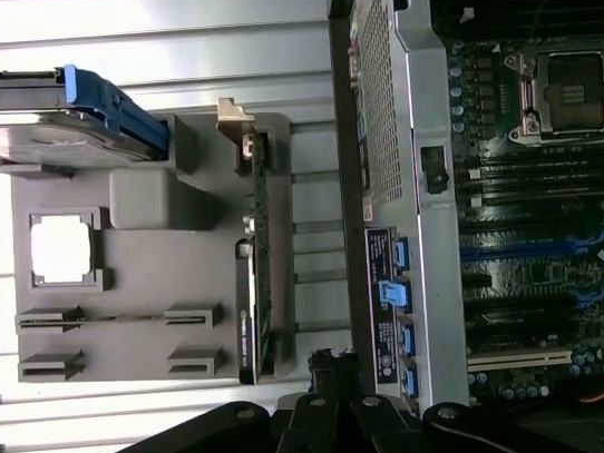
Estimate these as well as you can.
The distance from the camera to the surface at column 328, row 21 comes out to 34.9 cm.
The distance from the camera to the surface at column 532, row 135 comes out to 32.8 cm.
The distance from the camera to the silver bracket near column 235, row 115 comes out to 22.6 cm.
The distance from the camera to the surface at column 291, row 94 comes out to 35.0 cm.
